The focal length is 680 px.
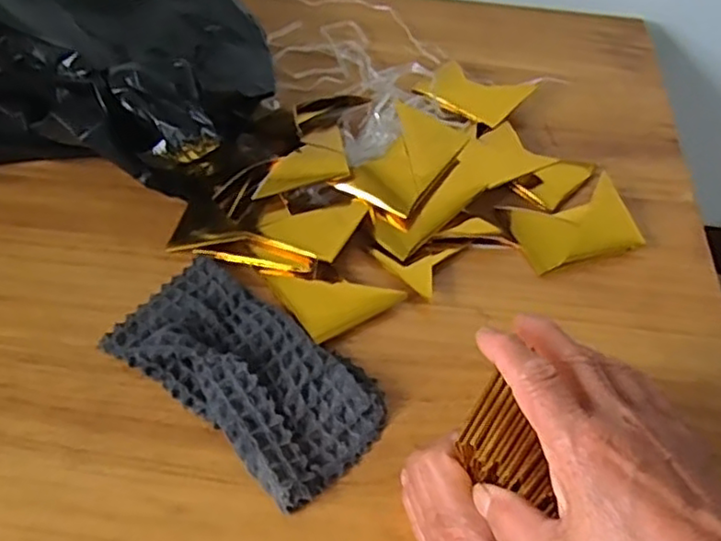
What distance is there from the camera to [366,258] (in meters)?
0.52

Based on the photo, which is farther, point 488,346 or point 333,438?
point 333,438

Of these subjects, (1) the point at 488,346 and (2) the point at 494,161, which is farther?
(2) the point at 494,161

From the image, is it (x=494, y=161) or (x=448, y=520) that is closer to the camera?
(x=448, y=520)

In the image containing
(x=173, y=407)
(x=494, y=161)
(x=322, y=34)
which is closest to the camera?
(x=173, y=407)

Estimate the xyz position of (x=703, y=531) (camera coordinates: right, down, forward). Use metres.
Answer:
(0.131, 0.099, 0.258)

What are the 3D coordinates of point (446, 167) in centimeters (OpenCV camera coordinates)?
(6.7, -8.0, 52.9)

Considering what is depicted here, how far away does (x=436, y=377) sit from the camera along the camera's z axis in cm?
45.5

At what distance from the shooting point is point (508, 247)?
53.6 cm

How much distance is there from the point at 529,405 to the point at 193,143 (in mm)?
298

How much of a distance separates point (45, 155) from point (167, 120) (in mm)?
158

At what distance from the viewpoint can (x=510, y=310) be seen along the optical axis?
497mm

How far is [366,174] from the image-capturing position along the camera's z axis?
0.54 metres

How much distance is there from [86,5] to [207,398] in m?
0.43

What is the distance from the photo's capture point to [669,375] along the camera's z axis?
46.9 centimetres

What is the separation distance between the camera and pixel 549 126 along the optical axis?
633 millimetres

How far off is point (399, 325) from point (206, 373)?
0.14 meters

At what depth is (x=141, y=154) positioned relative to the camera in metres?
0.49

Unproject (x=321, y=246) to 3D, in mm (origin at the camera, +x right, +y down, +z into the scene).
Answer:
(-29, -18, 496)

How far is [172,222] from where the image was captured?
535mm

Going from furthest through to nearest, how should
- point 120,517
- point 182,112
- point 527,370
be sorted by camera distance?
point 182,112
point 120,517
point 527,370

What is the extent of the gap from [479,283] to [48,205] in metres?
0.35

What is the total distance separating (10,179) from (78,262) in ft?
0.39
